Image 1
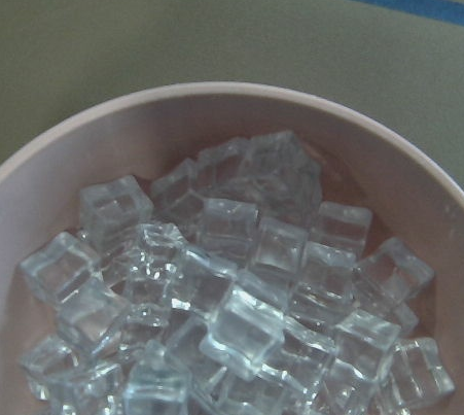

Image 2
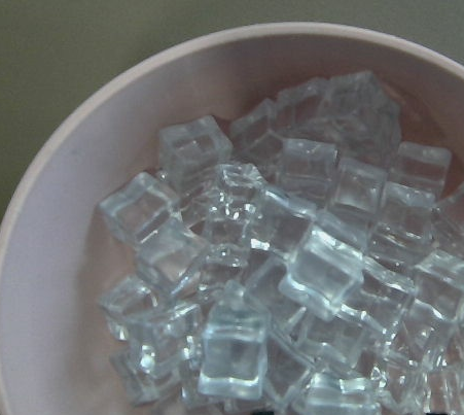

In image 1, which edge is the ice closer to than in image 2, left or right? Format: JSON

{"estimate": "left"}

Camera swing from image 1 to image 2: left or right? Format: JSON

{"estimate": "left"}

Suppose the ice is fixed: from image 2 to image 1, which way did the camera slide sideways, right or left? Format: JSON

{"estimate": "right"}

